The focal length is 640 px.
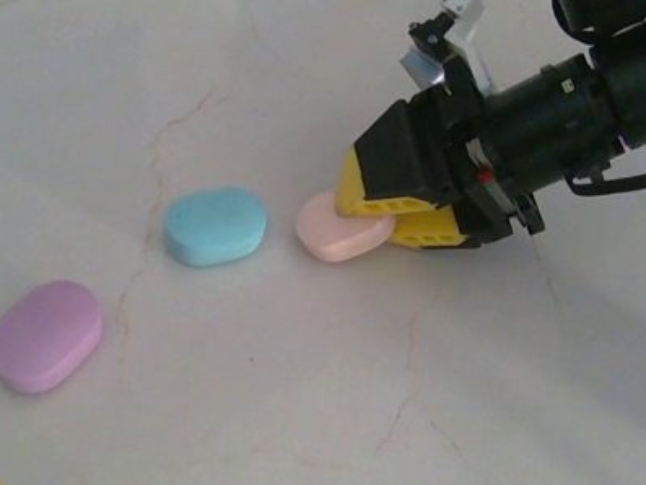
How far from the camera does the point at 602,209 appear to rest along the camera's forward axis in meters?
0.472

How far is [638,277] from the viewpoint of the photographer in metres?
0.440

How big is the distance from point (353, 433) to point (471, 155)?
15.6 centimetres

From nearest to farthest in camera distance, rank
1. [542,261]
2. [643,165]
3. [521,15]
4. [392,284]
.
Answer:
1. [392,284]
2. [542,261]
3. [643,165]
4. [521,15]

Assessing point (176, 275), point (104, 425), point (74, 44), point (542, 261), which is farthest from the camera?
point (74, 44)

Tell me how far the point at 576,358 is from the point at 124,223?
0.943 feet

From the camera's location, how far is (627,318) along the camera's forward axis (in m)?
0.416

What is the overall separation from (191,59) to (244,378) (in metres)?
0.256

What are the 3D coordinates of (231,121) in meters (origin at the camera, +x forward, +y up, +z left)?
(0.451, 0.084, 0.064)

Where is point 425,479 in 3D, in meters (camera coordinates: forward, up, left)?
(0.328, -0.123, -0.053)

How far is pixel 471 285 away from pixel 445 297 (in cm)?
2.1

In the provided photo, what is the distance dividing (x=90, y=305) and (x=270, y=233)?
121 millimetres

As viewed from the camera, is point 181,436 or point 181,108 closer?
point 181,436

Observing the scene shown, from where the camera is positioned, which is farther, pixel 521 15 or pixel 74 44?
pixel 521 15

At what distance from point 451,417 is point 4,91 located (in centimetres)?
35.2

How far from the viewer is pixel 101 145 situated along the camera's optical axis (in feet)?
1.363

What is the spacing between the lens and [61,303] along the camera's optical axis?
0.320m

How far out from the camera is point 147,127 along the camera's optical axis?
43.2 centimetres

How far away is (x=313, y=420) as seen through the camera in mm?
335

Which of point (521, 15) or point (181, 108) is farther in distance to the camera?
point (521, 15)

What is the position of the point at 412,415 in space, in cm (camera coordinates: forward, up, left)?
(34.7, -9.5, -4.9)

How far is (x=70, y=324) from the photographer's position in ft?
1.031

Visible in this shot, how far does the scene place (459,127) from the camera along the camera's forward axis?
0.318 meters
